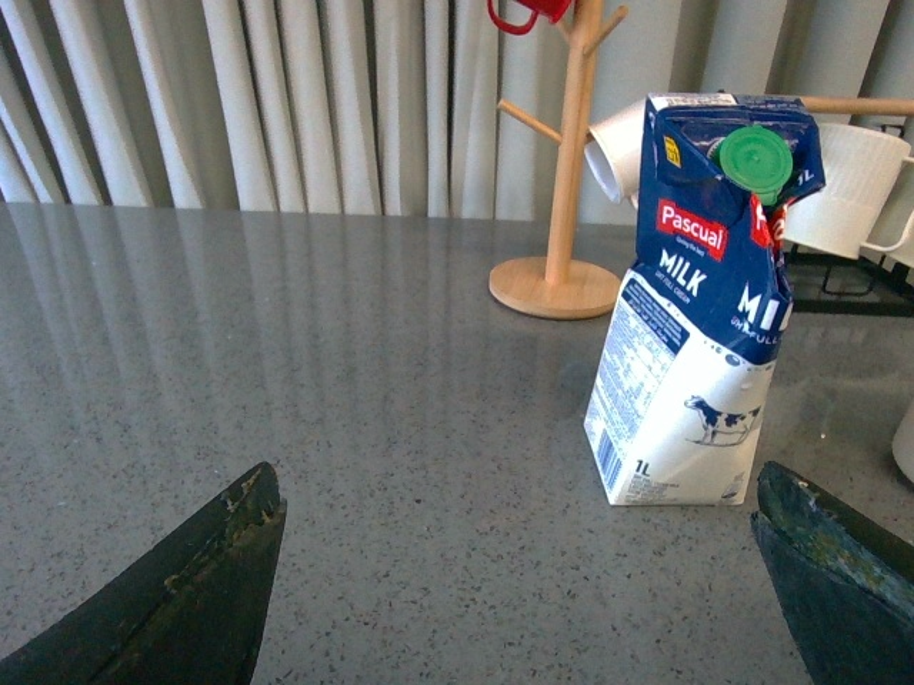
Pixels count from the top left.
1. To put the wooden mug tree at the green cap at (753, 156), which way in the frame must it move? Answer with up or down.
Up.
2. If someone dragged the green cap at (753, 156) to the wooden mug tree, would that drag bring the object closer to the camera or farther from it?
Farther.
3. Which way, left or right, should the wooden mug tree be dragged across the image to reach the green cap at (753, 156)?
Right.
